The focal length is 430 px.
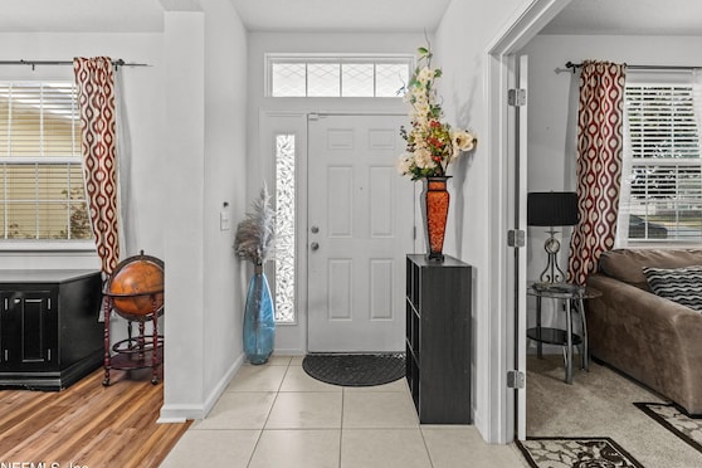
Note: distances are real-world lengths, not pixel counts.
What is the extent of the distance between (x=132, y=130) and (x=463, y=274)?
3.06 meters

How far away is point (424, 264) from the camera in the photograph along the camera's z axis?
2685 mm

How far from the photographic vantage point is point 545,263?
3.86 meters

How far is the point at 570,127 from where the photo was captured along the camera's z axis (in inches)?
151

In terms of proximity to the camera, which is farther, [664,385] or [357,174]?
[357,174]

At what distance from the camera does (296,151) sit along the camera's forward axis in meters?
3.85

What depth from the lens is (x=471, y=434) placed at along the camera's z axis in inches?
98.7

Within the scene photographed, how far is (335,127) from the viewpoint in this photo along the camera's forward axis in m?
3.83

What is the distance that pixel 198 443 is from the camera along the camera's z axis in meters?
2.40

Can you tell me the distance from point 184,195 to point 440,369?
6.22ft

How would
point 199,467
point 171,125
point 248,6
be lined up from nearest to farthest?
point 199,467
point 171,125
point 248,6

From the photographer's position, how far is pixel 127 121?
375cm

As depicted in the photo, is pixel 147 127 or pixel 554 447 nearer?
pixel 554 447

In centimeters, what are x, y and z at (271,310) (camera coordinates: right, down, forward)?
(-68, 64, 368)

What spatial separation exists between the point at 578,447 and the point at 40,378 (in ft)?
11.8

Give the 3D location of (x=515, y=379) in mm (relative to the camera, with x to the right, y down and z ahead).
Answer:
(908, 801, 2404)

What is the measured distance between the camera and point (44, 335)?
319 centimetres

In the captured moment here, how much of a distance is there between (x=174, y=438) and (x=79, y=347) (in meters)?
1.47

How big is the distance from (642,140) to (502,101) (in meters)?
2.42

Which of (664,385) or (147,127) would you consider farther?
(147,127)

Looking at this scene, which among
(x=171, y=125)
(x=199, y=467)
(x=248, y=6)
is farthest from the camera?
(x=248, y=6)

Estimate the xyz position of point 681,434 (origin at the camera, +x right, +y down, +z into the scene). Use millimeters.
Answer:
(1885, 1144, 2487)

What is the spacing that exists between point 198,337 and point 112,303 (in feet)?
3.25
